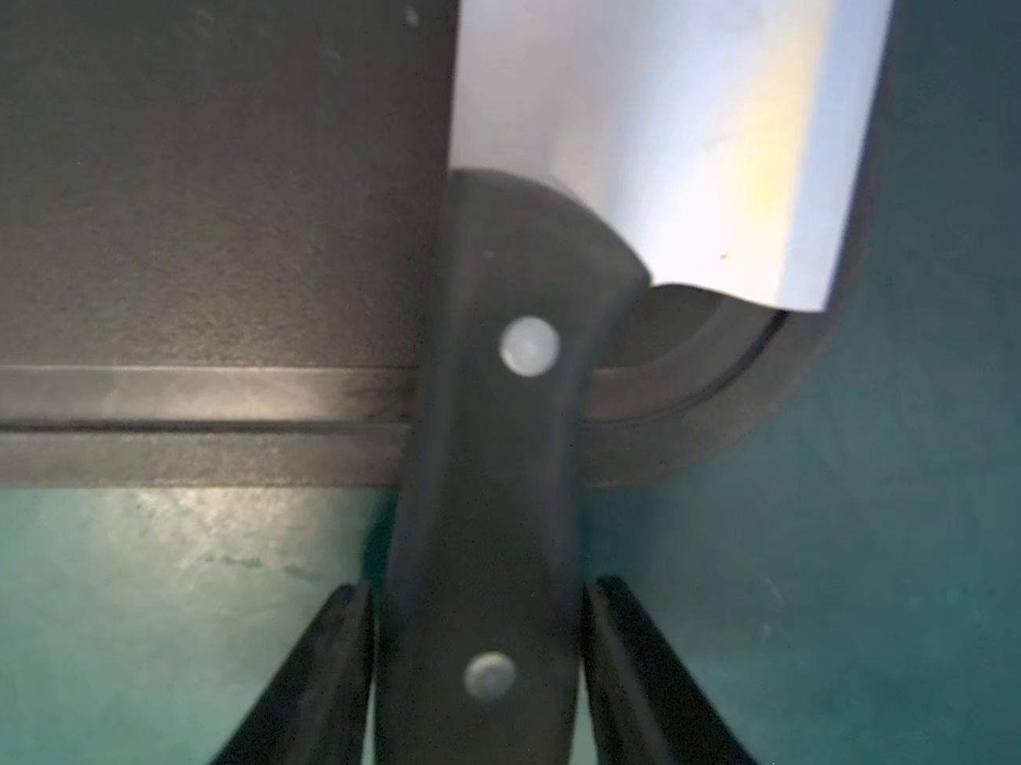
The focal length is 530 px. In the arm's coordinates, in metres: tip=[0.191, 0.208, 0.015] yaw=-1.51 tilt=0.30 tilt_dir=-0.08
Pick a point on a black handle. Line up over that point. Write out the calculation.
Black handle: at (496, 486)
Where the gripper would land: (467, 637)
Error right in the image ≈ 0.004 m
Error up in the image ≈ 0.033 m
Image right, in the arm's axes = (cos(yaw), sin(yaw)) = (cos(-1.51), sin(-1.51)) = (0.061, -0.998)
Image up, in the arm's axes = (-sin(yaw), cos(yaw)) = (0.998, 0.061)
Move = error right * image right + error up * image up = 0.004 * (0.061, -0.998) + 0.033 * (0.998, 0.061) = (0.033, -0.002) m
Target = tip + move = (0.191, 0.208) + (0.033, -0.002) = (0.224, 0.206) m
Length of the move = sqrt(0.033^2 + (-0.002)^2) = 0.033 m
Lined up to begin with (within 0.02 m)? 0.033 >= 0.02, so no
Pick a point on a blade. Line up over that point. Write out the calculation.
Blade: at (668, 76)
Where the gripper would land: (467, 637)
Error right in the image ≈ 0.028 m
Error up in the image ≈ 0.087 m
Image right, in the arm's axes = (cos(yaw), sin(yaw)) = (cos(-1.51), sin(-1.51)) = (0.061, -0.998)
Image up, in the arm's axes = (-sin(yaw), cos(yaw)) = (0.998, 0.061)
Move = error right * image right + error up * image up = 0.028 * (0.061, -0.998) + 0.087 * (0.998, 0.061) = (0.089, -0.023) m
Target = tip + move = (0.191, 0.208) + (0.089, -0.023) = (0.280, 0.185) m
Length of the move = sqrt(0.089^2 + (-0.023)^2) = 0.092 m
Lined up to begin with (within 0.02 m)? 0.092 >= 0.02, so no
